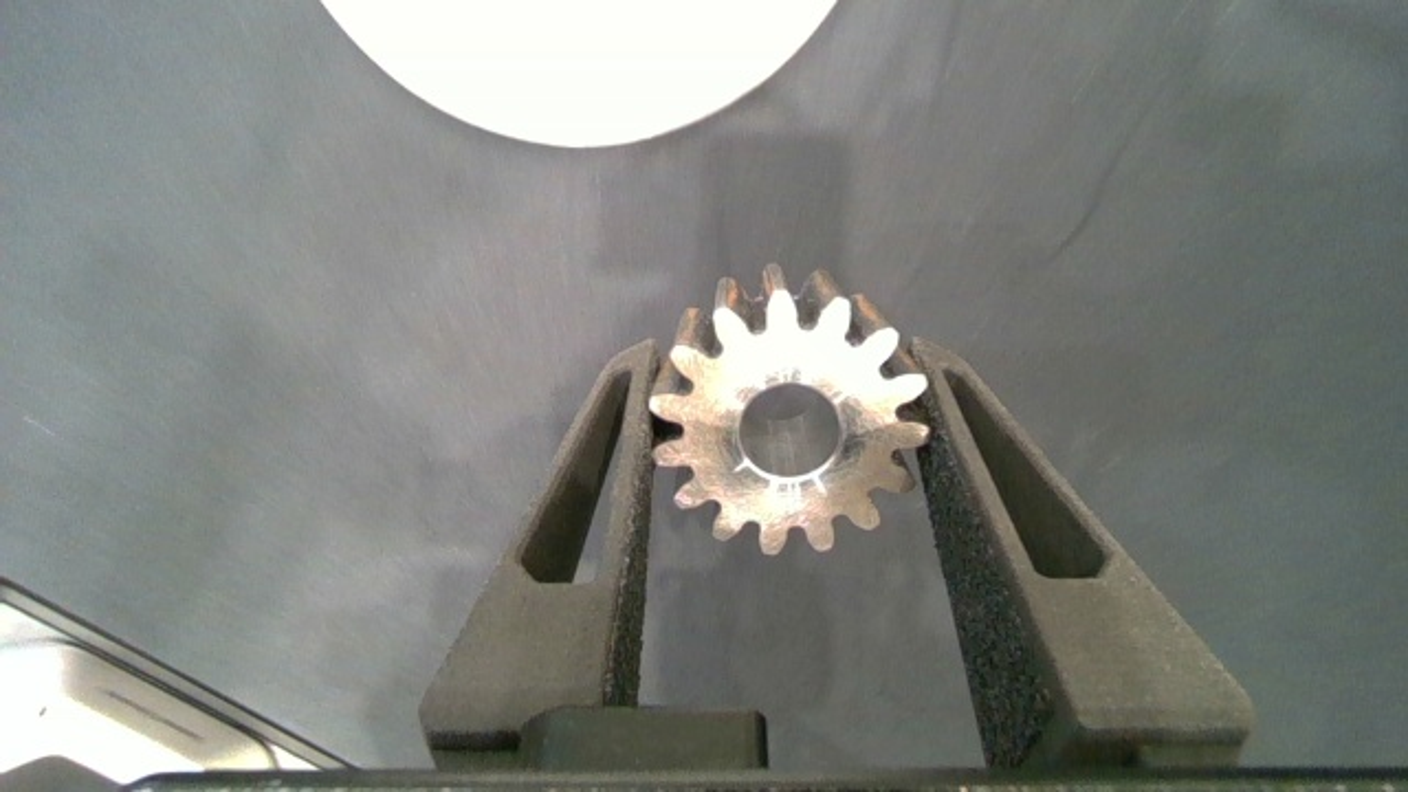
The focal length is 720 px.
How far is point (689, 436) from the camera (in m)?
0.10
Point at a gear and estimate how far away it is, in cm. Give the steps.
Pixel: (788, 355)
Opposite edges: (664, 371), (905, 448)
Size in the image = √((905 - 664)² + (448 - 371)²) = 253 px
Real size ≈ 3.7 cm
Distance = focal length · real size / size in the image = 720 · 3.7 / 253 = 10.5 cm
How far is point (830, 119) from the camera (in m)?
0.16
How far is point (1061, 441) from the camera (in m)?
0.18
